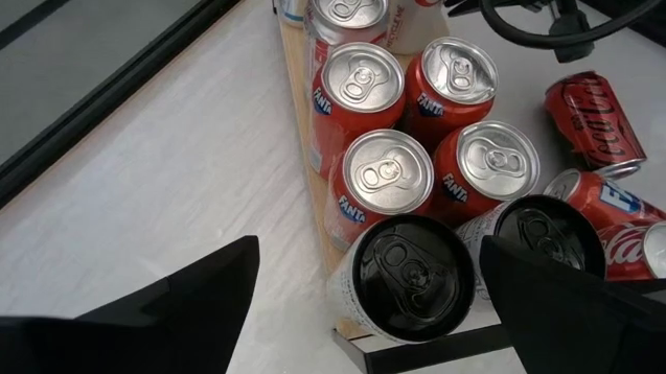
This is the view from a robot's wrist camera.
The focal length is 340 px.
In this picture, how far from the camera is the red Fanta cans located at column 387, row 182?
About 195 millimetres from the camera.
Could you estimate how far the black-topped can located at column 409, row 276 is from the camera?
Its depth is about 146 millimetres.
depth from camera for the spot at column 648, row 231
The camera is 250 millimetres from the spot at column 648, row 231.
